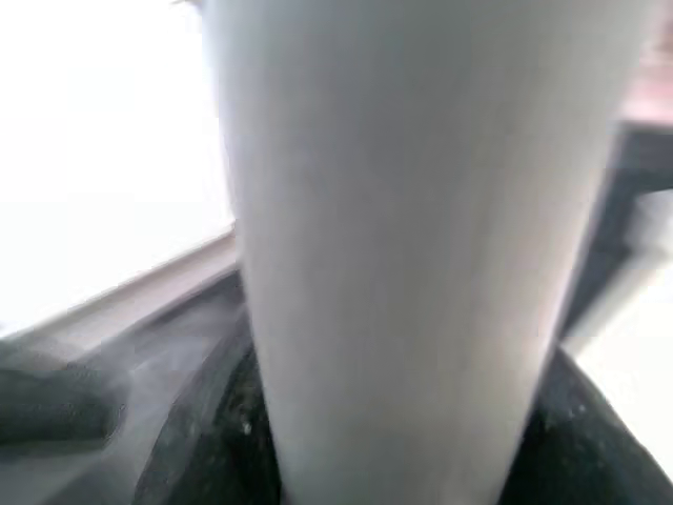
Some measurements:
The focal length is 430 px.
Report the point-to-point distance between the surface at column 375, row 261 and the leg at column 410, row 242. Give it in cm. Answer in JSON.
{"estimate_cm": 0.5}
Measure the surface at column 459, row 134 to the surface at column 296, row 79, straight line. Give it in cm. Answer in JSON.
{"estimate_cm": 2.0}
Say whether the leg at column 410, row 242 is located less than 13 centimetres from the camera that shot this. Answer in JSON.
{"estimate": true}
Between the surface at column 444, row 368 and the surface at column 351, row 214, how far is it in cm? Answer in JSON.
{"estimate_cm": 2.5}
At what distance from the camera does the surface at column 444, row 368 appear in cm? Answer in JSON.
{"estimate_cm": 5.8}
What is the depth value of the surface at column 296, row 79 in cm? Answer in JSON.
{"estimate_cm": 4.9}
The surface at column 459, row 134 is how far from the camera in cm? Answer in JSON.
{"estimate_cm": 4.8}
